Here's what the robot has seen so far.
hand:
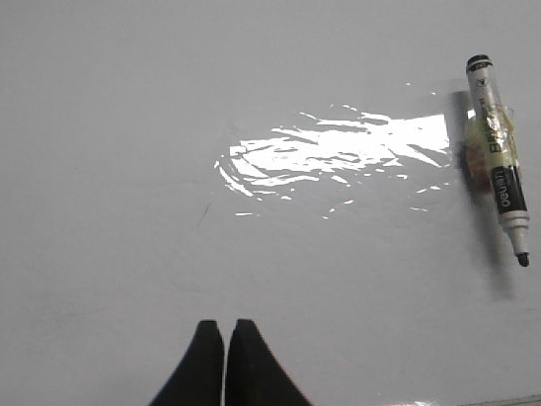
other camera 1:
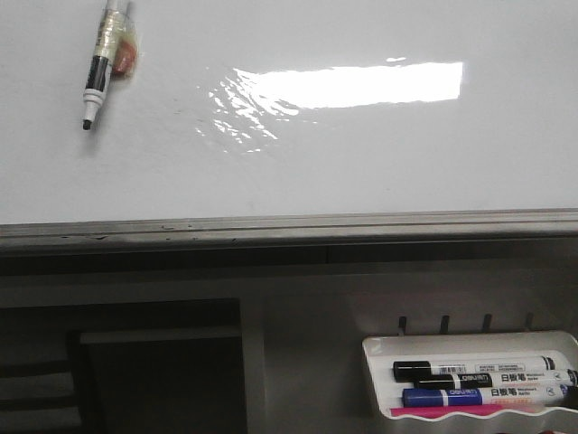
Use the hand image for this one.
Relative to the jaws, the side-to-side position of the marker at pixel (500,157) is 16 centimeters right.
